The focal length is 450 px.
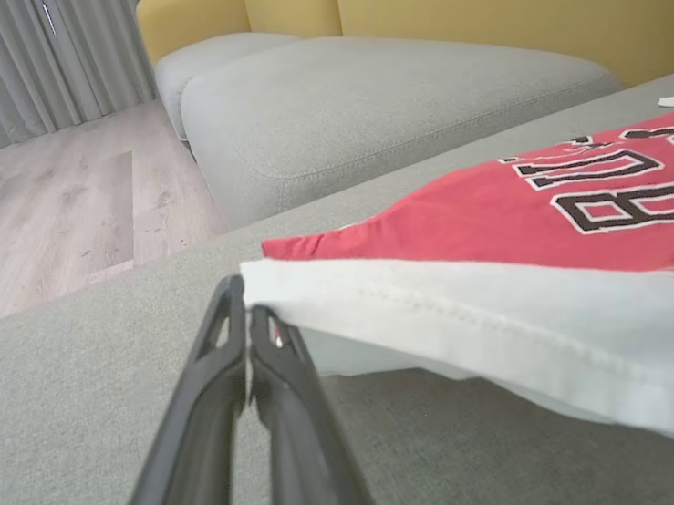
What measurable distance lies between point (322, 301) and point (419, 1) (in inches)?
47.33

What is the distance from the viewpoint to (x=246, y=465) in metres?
0.174

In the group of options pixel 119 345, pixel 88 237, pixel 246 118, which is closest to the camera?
pixel 119 345

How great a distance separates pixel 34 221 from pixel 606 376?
1.835 metres

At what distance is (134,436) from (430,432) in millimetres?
128

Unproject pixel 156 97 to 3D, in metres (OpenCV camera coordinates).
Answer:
(-1.361, -1.194, 3.199)

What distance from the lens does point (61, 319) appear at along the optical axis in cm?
29.7

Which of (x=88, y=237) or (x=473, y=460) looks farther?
(x=88, y=237)

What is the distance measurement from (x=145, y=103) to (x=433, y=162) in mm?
3296

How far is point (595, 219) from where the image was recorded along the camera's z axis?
22.2 centimetres

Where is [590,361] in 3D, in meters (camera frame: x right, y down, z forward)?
(0.055, 0.024, 0.109)

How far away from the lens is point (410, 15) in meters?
1.152

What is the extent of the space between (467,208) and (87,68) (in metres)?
3.528

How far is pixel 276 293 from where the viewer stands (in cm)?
9.0

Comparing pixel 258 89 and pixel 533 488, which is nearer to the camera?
pixel 533 488

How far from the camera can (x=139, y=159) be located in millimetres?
1913

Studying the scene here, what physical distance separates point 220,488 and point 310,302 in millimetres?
40

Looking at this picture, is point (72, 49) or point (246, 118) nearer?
point (246, 118)

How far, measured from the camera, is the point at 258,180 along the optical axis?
590 millimetres

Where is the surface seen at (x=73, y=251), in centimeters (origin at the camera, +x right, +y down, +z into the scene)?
(-79.2, -0.5, 122.5)

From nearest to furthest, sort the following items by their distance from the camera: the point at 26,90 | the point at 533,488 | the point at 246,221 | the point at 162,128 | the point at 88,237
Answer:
the point at 533,488 < the point at 246,221 < the point at 88,237 < the point at 162,128 < the point at 26,90

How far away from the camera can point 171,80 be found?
167.3 cm

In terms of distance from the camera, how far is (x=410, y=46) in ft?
3.110
